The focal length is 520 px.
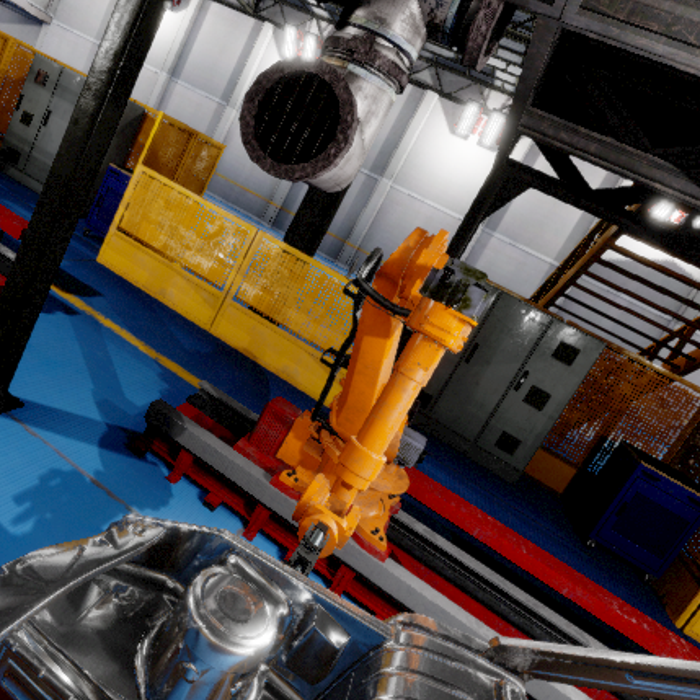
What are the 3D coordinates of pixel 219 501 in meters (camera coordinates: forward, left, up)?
(3.61, 0.91, -1.02)

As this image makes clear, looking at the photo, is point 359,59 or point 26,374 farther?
point 26,374

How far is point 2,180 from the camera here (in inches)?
317

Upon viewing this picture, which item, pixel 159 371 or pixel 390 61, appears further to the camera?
pixel 159 371

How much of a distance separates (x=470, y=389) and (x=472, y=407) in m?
0.24

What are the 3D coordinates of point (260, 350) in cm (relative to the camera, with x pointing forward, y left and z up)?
(660, 116, 2)

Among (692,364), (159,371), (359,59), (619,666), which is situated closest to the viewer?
(619,666)

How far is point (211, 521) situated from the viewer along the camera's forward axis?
351 centimetres

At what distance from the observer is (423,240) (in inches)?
101

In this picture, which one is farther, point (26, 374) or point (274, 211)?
point (274, 211)

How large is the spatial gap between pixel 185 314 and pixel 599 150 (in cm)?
496

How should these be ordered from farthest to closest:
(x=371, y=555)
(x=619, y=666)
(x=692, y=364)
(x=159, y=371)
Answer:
1. (x=692, y=364)
2. (x=159, y=371)
3. (x=371, y=555)
4. (x=619, y=666)

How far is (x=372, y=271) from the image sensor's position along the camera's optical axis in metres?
2.81

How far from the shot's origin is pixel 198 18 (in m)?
22.2

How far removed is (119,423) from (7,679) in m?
2.57

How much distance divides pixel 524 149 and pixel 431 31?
1972 cm

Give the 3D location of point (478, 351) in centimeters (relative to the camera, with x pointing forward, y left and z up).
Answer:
(735, -169, 3)

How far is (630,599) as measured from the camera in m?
6.15

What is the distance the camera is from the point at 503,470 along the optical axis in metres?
7.55

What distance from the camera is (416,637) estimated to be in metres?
1.55

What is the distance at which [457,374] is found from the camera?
24.4 ft

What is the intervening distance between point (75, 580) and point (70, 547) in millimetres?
130

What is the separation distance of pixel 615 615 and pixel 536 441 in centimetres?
340
